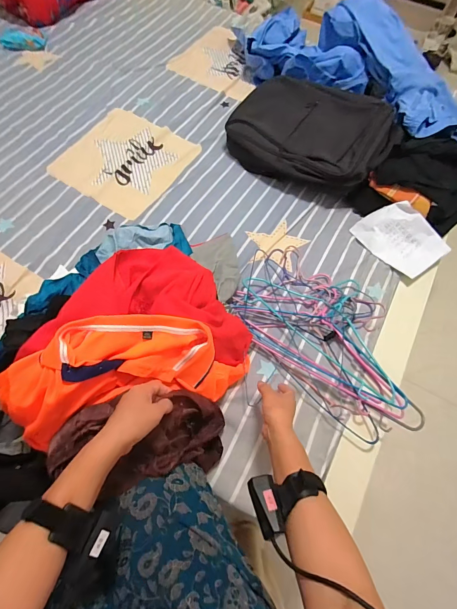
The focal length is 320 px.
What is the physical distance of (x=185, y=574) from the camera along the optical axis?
0.414 m

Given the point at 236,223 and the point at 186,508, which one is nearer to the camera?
the point at 186,508

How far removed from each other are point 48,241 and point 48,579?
71.3 centimetres

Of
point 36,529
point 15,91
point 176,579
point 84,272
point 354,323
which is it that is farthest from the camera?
point 15,91

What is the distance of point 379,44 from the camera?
98.4 cm

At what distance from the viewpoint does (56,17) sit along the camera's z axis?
1192 millimetres

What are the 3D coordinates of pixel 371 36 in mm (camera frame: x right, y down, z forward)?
(436, -817, 980)

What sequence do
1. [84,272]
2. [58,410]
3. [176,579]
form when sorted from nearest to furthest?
1. [176,579]
2. [58,410]
3. [84,272]

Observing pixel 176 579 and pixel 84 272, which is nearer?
pixel 176 579

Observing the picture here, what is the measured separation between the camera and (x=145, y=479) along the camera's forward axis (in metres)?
0.467

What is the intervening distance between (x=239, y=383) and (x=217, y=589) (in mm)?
342

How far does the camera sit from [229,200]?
0.905 m

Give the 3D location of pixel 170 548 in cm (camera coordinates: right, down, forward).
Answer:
(-7.7, 32.6, 42.9)

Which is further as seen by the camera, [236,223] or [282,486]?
[236,223]

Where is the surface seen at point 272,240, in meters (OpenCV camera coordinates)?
(0.115, -0.168, 0.845)

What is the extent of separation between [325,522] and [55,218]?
88.1cm

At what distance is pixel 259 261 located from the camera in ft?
2.664

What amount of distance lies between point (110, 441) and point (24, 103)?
1150mm

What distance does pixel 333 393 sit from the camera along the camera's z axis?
68.1cm

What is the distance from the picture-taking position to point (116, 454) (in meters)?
0.390

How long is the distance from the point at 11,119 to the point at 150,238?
2.358ft

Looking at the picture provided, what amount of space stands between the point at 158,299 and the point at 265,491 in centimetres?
36.0

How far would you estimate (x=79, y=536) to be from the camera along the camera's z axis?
352 millimetres
